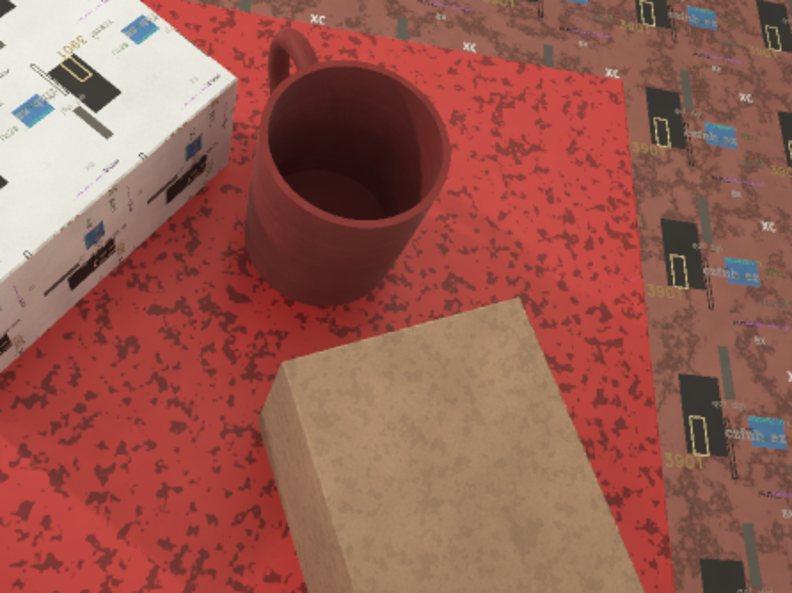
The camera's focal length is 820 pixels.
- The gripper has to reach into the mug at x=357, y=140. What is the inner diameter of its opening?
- 6.7 cm
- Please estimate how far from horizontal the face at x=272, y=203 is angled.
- 90 deg
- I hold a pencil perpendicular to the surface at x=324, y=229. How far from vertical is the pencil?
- 89 deg
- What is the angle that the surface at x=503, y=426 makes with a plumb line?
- 90 deg
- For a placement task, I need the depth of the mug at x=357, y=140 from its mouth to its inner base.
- 8.0 cm
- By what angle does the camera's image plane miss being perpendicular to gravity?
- 26 deg
